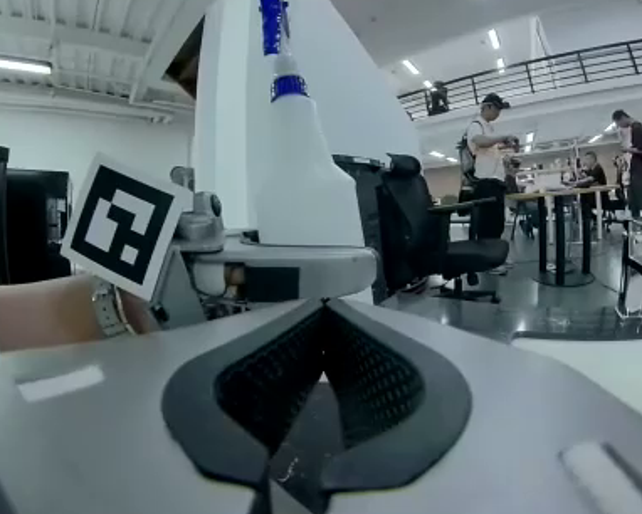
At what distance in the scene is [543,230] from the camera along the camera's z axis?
74.36 inches

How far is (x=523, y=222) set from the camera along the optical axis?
3.489 m

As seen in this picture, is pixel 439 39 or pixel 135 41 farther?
pixel 439 39

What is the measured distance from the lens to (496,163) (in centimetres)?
187.2

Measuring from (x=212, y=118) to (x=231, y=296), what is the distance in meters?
1.636

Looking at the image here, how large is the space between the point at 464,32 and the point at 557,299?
6.537m

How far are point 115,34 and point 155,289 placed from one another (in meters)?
3.123

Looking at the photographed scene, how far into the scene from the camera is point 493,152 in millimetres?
1864

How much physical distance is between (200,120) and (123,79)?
246.9 cm

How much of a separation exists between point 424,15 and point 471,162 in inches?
194.41

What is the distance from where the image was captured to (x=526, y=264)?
89.84 inches

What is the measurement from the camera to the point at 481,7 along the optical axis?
3.141m

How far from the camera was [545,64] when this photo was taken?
10.787 ft

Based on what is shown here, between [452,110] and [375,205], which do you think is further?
[452,110]

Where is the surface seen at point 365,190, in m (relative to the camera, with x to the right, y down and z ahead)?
(0.237, -0.345, 1.292)

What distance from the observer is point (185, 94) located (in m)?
2.813

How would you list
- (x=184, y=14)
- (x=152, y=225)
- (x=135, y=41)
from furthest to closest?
1. (x=135, y=41)
2. (x=184, y=14)
3. (x=152, y=225)

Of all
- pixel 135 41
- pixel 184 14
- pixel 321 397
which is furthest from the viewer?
pixel 135 41

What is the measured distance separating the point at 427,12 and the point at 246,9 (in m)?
6.092

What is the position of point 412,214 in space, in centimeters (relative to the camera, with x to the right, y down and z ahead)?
(55.0, -24.1, 145.2)

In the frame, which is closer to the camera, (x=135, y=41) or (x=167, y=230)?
(x=167, y=230)

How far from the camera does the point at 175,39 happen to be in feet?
4.896

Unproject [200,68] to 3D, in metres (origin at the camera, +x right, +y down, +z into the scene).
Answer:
(-0.837, -1.204, 1.286)
